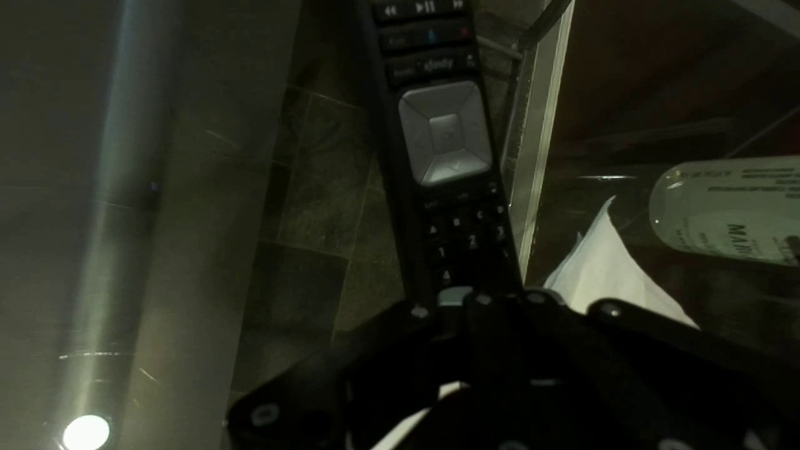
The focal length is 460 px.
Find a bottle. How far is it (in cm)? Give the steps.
Location: (723, 200)
Edge pixels: (724, 159), (724, 257)
Apparent size = 257 − 159 = 98 px
Physical size ≈ 4.7 cm
Distance from the camera = focal length × physical size / apparent size = 460 × 4.7 / 98 = 22.1 cm
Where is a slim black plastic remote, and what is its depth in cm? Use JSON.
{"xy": [415, 45], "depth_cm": 16.0}
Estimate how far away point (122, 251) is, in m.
0.154
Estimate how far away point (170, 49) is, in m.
0.153
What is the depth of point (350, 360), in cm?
10.0
